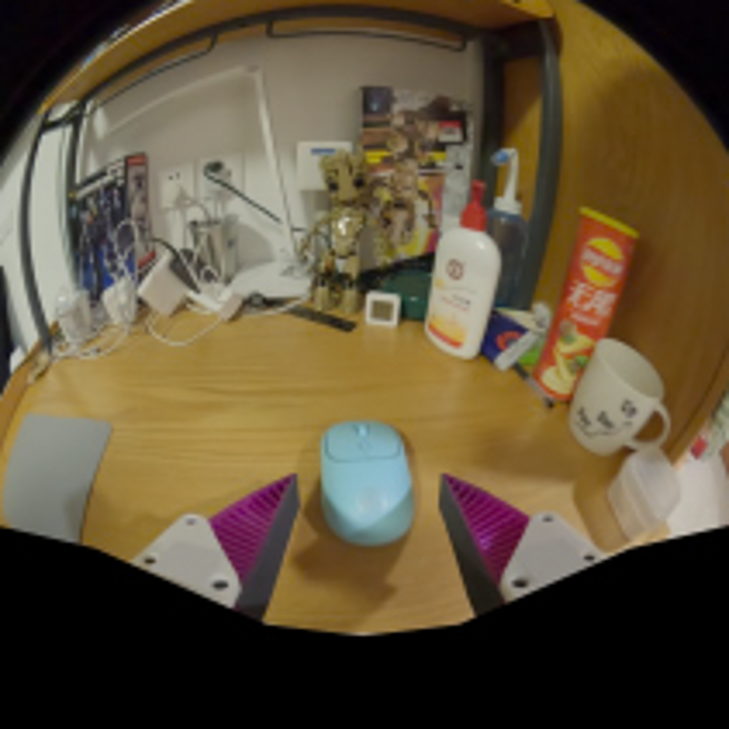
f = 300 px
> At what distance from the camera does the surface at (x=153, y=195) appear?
40 cm.
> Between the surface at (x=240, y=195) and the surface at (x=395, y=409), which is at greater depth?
The surface at (x=240, y=195).
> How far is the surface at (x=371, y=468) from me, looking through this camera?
21 cm.
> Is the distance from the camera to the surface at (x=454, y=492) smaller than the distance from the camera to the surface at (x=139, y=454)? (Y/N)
Y.
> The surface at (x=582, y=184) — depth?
25 cm.
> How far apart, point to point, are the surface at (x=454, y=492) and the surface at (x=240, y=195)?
49 cm.
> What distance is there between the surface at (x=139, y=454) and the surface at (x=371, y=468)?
22 cm.
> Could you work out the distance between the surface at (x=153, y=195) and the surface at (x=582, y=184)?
71 cm.
